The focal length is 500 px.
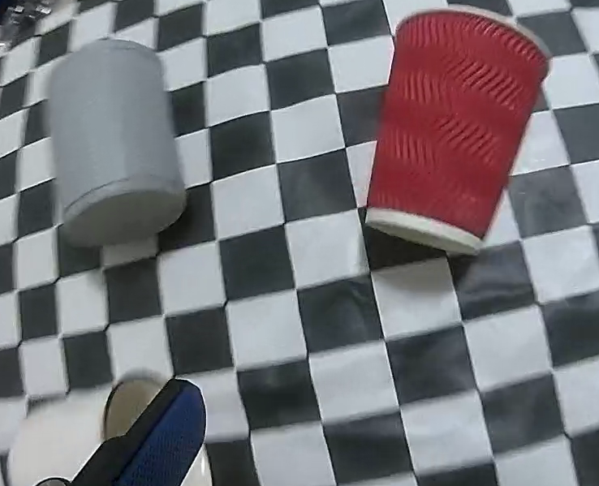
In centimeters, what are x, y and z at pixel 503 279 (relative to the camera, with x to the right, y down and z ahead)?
(11.4, 2.1, 26.5)

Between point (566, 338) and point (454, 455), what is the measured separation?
0.09 meters

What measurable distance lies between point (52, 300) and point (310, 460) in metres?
0.21

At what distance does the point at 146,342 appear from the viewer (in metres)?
0.30

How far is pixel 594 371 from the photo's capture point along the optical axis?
24.0cm

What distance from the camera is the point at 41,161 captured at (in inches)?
14.21

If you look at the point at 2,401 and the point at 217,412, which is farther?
the point at 2,401

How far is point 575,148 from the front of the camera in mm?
272

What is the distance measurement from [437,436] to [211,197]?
197 millimetres

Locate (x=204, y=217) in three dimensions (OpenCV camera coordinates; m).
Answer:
(-0.060, -0.016, 0.315)

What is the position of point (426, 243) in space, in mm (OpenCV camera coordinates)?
(66, 0, 254)

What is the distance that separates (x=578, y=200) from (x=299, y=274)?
17.3 centimetres

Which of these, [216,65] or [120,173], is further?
[216,65]

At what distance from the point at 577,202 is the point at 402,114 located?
12.5cm

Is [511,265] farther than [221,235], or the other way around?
[221,235]

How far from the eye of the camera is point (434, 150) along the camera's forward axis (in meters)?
0.22

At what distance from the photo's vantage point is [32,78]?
1.276 feet

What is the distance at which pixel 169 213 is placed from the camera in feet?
0.97

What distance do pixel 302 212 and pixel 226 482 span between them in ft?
0.56

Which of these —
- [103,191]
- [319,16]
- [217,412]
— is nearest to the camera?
[103,191]

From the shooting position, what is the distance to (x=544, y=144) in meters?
0.28

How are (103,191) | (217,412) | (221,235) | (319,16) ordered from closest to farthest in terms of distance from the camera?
(103,191) → (217,412) → (221,235) → (319,16)

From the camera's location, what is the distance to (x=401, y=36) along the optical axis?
9.75 inches
